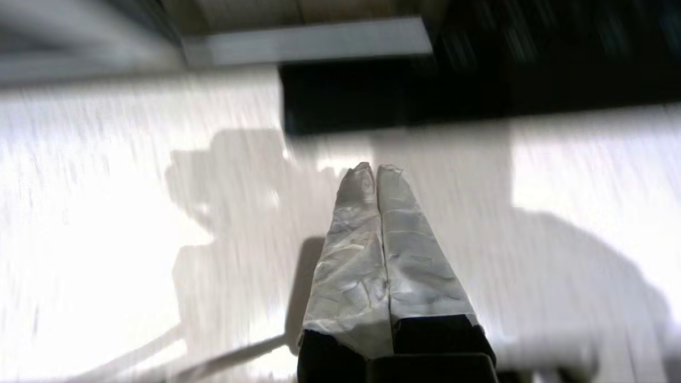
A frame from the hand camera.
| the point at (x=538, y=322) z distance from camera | 16.6 centimetres. |
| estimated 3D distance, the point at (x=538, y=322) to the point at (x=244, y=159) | 16.1 centimetres. |
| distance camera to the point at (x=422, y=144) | 18.5 centimetres. |
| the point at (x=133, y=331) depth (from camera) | 16.6 centimetres. |
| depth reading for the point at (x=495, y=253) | 17.6 centimetres. |
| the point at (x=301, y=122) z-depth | 18.6 centimetres. |
